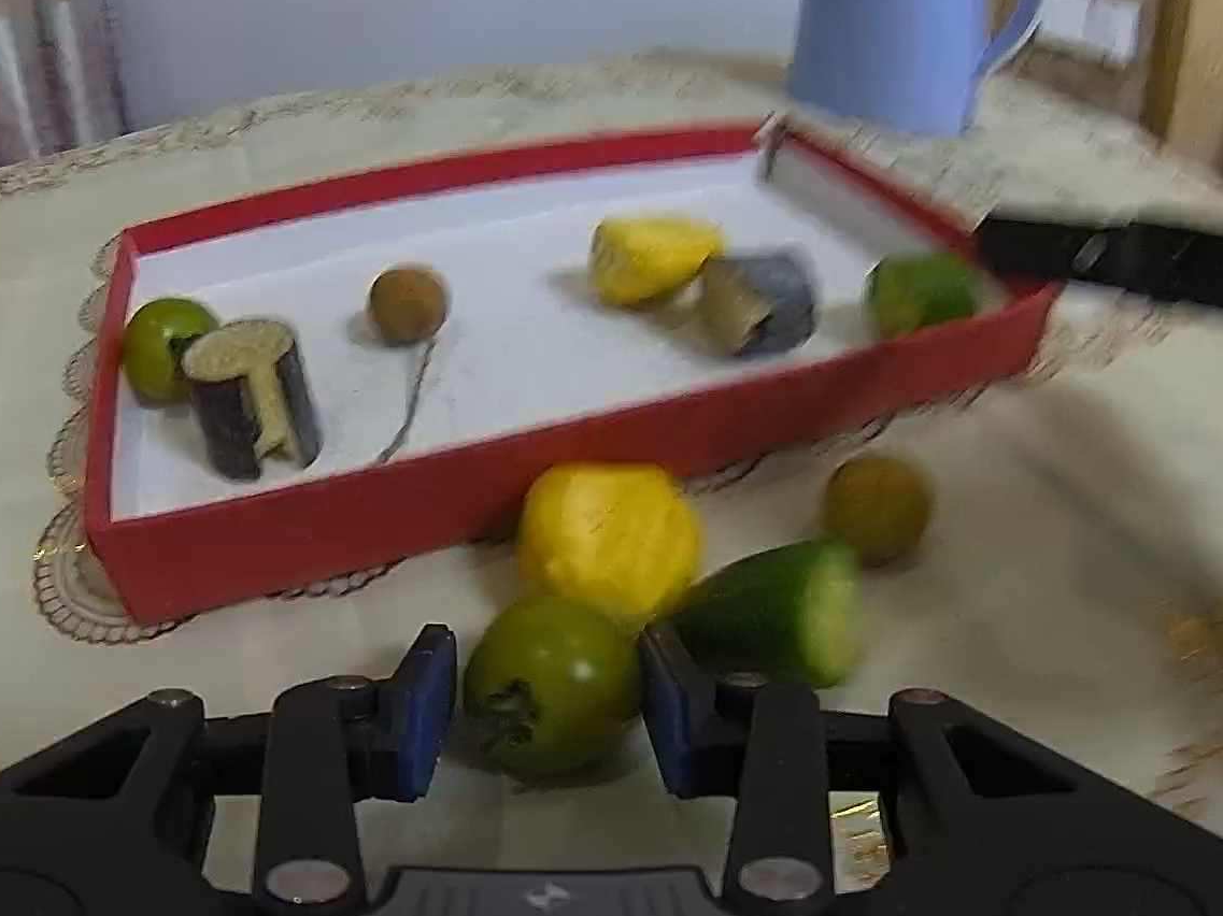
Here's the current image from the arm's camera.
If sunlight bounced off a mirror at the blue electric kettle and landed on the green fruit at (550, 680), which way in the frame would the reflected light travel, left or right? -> left
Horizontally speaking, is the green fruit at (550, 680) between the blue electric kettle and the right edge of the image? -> no
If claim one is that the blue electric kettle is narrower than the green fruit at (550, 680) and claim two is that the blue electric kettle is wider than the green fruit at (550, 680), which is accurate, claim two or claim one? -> claim two
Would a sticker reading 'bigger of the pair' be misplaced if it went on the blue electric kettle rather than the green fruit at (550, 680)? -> no
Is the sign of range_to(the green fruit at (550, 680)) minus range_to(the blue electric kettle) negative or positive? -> negative
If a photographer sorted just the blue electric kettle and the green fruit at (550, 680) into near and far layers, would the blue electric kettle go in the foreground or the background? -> the background
